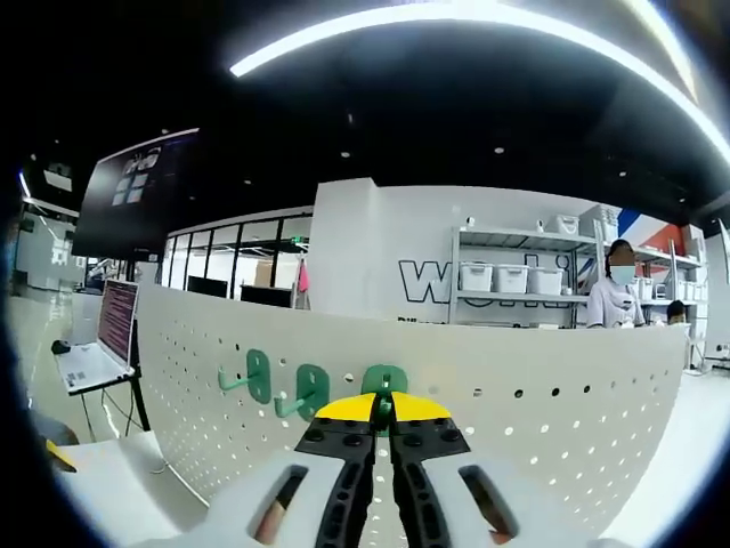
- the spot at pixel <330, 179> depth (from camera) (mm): 2913
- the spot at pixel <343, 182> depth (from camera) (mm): 2844
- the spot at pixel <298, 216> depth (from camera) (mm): 3617
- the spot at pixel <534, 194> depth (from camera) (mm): 2336
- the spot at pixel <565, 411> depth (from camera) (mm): 101
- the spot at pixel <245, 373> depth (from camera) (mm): 164
